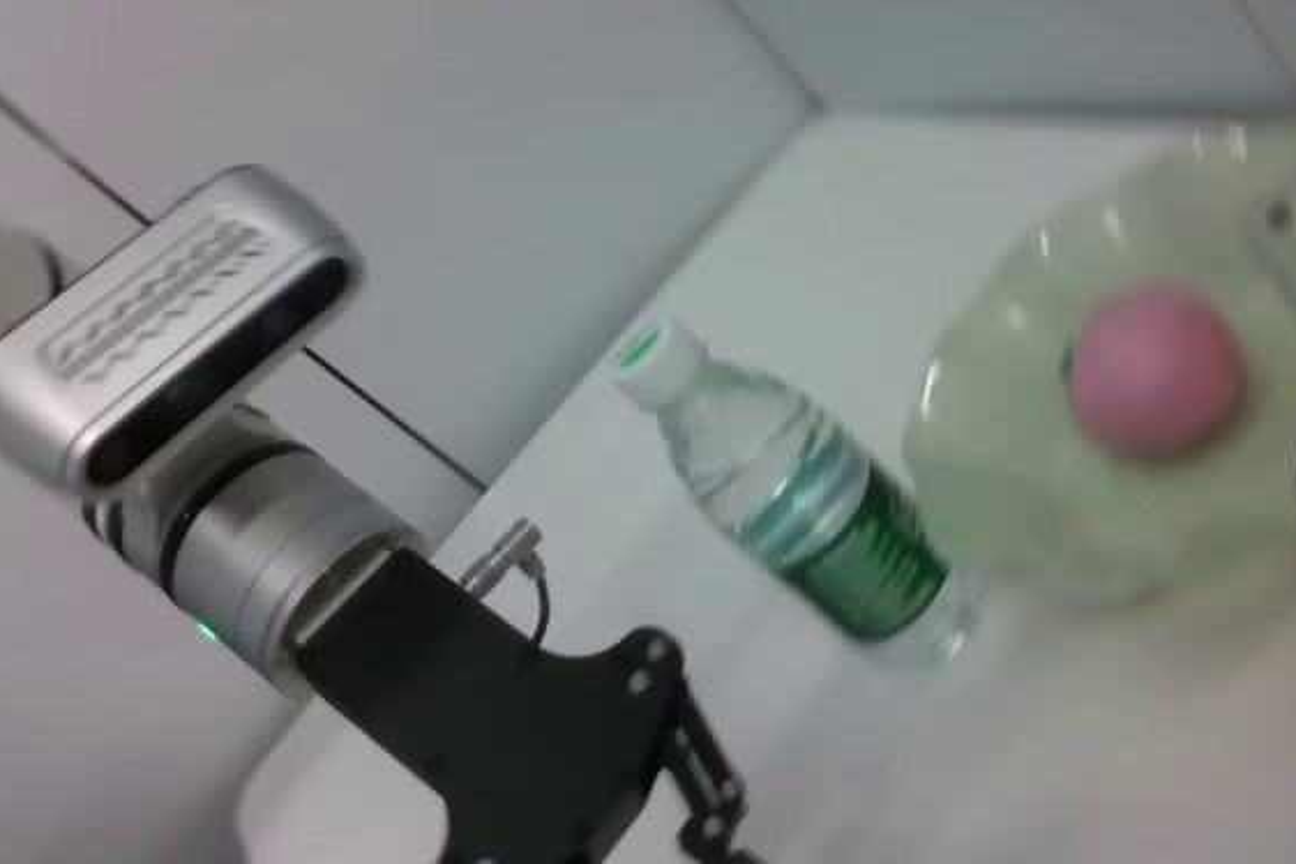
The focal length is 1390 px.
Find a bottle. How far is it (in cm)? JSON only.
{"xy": [789, 514], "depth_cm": 49.4}
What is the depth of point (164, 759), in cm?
87.9
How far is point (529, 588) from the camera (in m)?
0.796
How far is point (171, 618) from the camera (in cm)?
86.3
